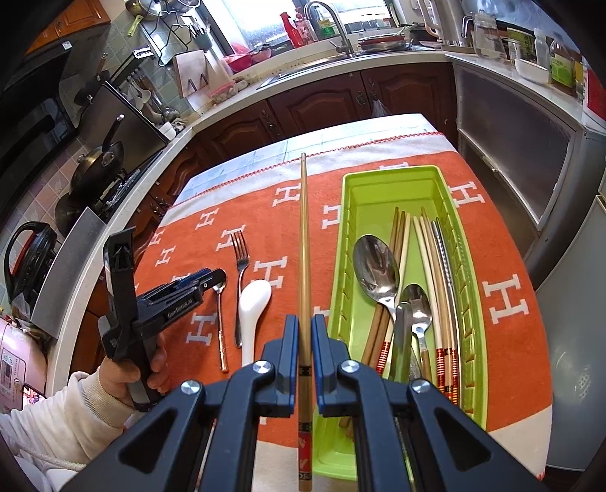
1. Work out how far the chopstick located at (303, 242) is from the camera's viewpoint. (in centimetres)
I'd say 14.8 centimetres.
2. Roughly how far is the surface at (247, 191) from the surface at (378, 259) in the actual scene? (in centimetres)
Looks like 30.8 centimetres.
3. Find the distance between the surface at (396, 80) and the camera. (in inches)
Close to 24.1 inches.
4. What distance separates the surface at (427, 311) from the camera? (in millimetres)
The camera is 178 millimetres from the surface at (427, 311).
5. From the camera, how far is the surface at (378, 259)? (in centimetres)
Its depth is about 20.0 centimetres.
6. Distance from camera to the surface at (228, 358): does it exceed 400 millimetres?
nope
